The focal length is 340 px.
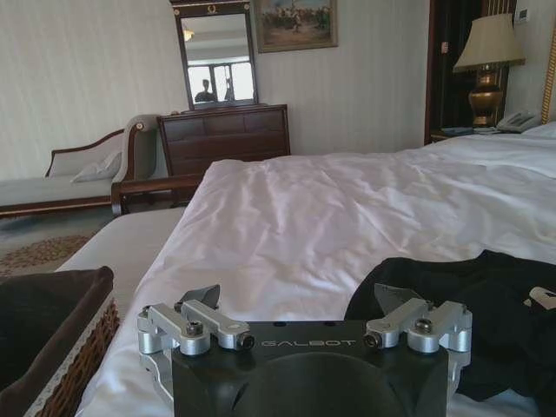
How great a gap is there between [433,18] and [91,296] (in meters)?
3.937

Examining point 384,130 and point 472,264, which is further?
point 384,130

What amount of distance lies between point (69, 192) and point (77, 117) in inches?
37.27

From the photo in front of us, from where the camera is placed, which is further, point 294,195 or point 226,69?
point 226,69

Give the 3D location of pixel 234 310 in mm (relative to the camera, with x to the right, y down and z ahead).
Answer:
(-61, 133, 467)

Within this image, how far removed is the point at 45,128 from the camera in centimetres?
334.3

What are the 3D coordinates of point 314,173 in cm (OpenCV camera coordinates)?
(13.1, -14.9, 129.6)

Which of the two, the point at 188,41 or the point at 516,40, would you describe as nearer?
the point at 516,40

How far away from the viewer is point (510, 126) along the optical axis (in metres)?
2.143

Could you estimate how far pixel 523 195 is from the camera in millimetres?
851

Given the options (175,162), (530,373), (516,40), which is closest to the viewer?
(530,373)

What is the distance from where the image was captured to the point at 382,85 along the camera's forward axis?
359.0cm

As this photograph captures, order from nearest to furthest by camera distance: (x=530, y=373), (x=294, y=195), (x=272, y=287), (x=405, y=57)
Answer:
(x=530, y=373) < (x=272, y=287) < (x=294, y=195) < (x=405, y=57)

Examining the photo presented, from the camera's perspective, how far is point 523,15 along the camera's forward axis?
2.310 meters

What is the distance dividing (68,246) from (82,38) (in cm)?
198.2

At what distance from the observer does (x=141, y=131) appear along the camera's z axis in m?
2.860

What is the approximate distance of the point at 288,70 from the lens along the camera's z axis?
3447mm

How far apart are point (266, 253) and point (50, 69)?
3.618 metres

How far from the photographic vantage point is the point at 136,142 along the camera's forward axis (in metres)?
2.824

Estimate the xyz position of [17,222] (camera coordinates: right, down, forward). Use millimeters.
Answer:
(-2460, 95, 3201)

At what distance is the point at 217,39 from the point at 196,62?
29.1 centimetres

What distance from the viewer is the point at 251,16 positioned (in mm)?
3256

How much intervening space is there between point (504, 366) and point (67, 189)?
10.581ft
